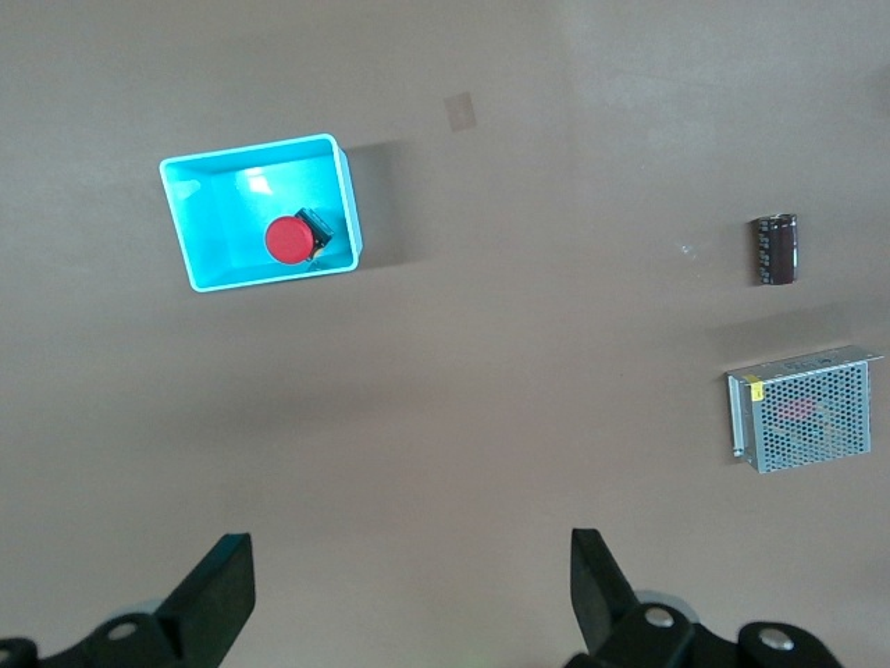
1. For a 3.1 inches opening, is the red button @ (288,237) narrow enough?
yes
